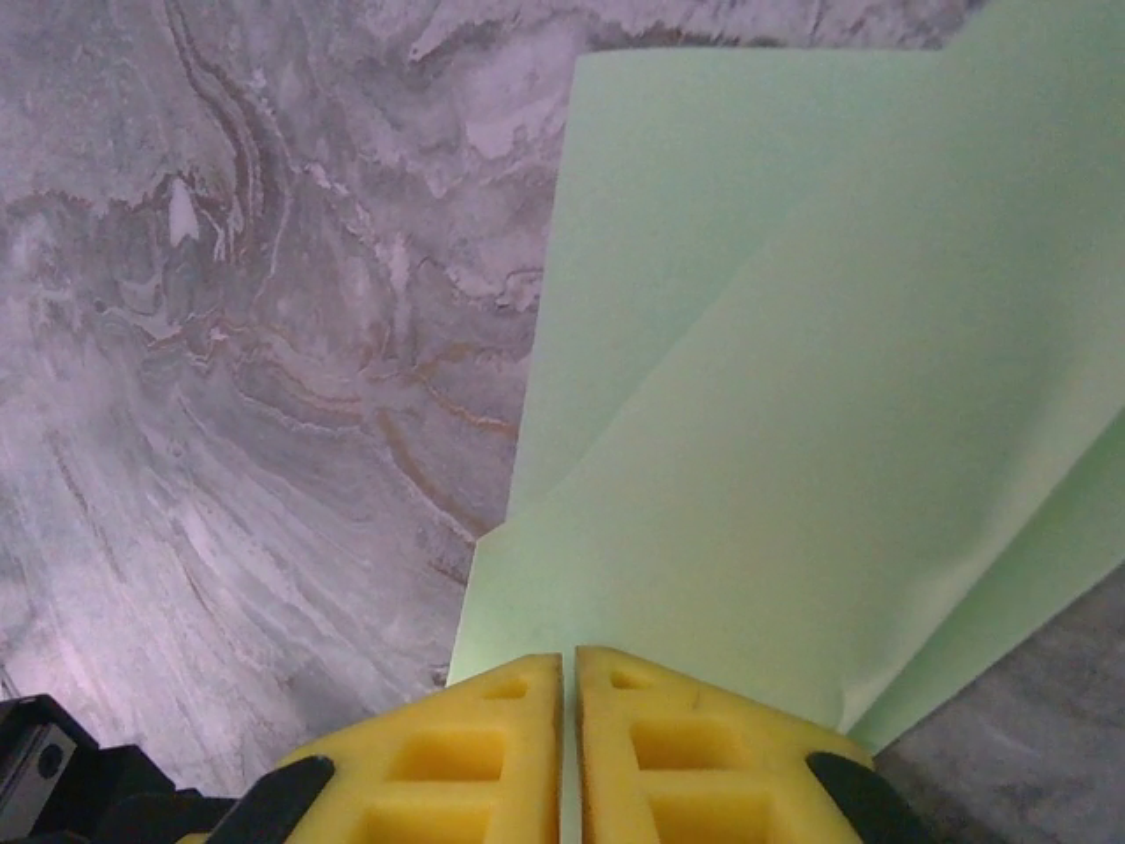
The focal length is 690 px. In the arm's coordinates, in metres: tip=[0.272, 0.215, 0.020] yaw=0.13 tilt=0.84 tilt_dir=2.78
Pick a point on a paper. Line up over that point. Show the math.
Paper: pixel (846, 449)
Where the gripper would land: (598, 670)
Gap right in the picture ≈ 0.037 m
Gap up in the picture ≈ 0.035 m
Picture right, in the arm's axes = (cos(yaw), sin(yaw)) = (cos(0.13), sin(0.13)) = (0.992, 0.130)
Picture up, in the arm's axes = (-sin(yaw), cos(yaw)) = (-0.130, 0.992)
Move = gap right · picture right + gap up · picture up = 0.037 · (0.992, 0.130) + 0.035 · (-0.130, 0.992) = (0.032, 0.040) m
Target = tip + move = (0.272, 0.215) + (0.032, 0.040) = (0.304, 0.255) m
Distance to move = √(0.032² + 0.040²) = 0.051 m
Lined up to begin with (within 0.02 m)? 0.051 ≥ 0.02, so no
